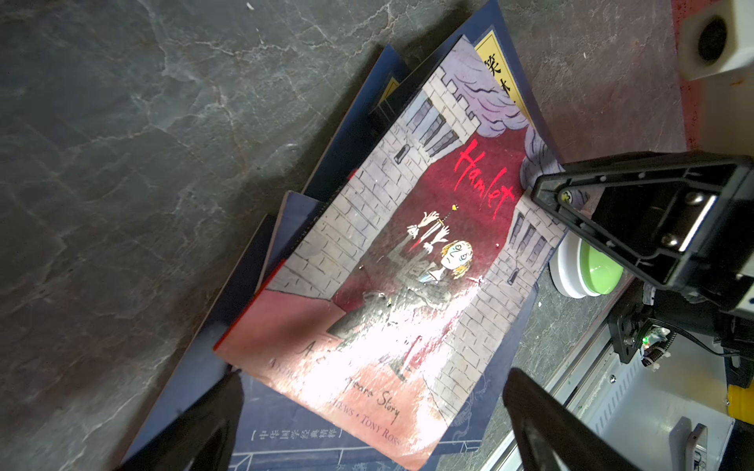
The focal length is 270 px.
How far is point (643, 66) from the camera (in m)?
0.359
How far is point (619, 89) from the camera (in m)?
0.331
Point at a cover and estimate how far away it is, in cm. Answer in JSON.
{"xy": [375, 326], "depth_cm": 14.1}
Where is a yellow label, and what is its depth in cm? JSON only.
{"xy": [488, 48], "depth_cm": 19.1}
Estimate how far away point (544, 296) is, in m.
0.268
